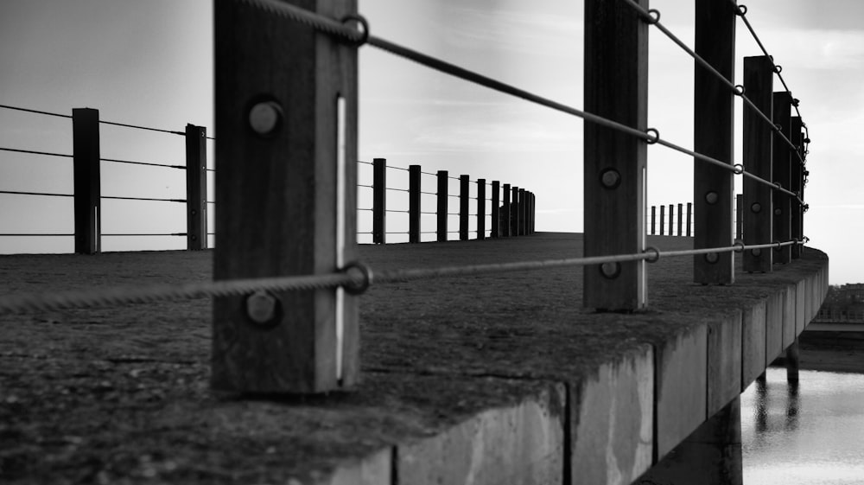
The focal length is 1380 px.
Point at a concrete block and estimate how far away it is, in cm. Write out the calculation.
Pixel: (680, 387)
Edges: (661, 458), (690, 328)
Size in pixels = sqrt((690 - 661)^2 + (458 - 328)^2) = 133 px
Real size: about 48.0 cm
Distance = focal length * real size / size in pixels = 1380 * 48.0 / 133 = 498.0 cm
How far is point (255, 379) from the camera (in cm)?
417.8
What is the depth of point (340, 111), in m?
4.154
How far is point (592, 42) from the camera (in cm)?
539.0
